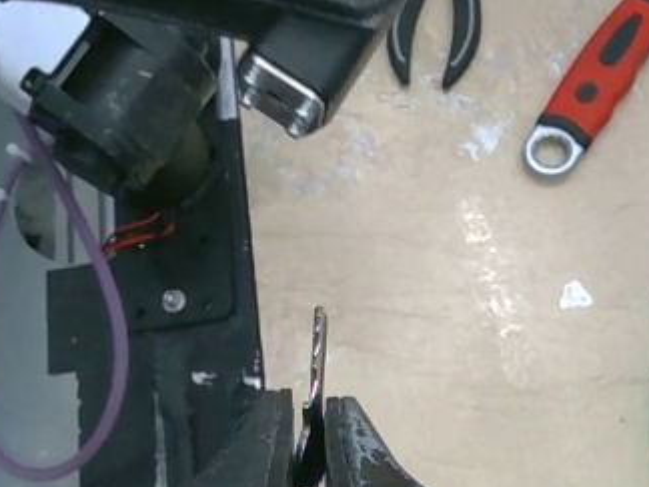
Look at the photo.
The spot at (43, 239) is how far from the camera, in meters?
The spot at (43, 239) sits 0.542 m from the camera.
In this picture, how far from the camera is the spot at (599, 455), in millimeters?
From the viewpoint of this photo, the spot at (599, 455) is 452 mm away.
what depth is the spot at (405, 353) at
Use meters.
From the lens, the spot at (405, 353) is about 0.488 m away.
